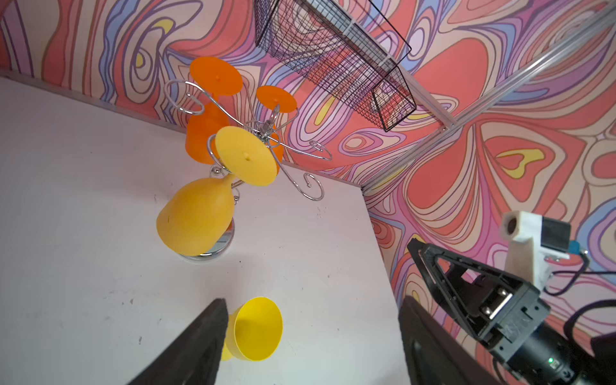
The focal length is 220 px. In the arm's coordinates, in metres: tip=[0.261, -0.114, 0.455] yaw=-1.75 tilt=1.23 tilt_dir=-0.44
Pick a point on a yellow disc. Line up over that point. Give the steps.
Yellow disc: pixel (247, 158)
Spot straight below the gripper: (153, 360)
Offset right in the picture ≈ -0.017 m, ignoring height (the point only appears right of the landing spot because of the viewpoint)
Offset up in the picture ≈ 0.160 m
Picture right, in the arm's axes = (cos(yaw), sin(yaw)) = (cos(-1.75), sin(-1.75)) = (-0.178, -0.984)
Picture up, in the arm's axes = (-sin(yaw), cos(yaw)) = (0.984, -0.178)
Move = offset right · picture right + offset up · picture up = -0.017 · (-0.178, -0.984) + 0.160 · (0.984, -0.178) = (0.160, -0.012) m
Target = tip + move = (0.261, -0.114) + (0.160, -0.012) = (0.421, -0.126) m
Distance to move = √(0.160² + (-0.012)²) = 0.160 m
Lined up before the move (within 0.02 m)? 0.160 ≥ 0.02, so no
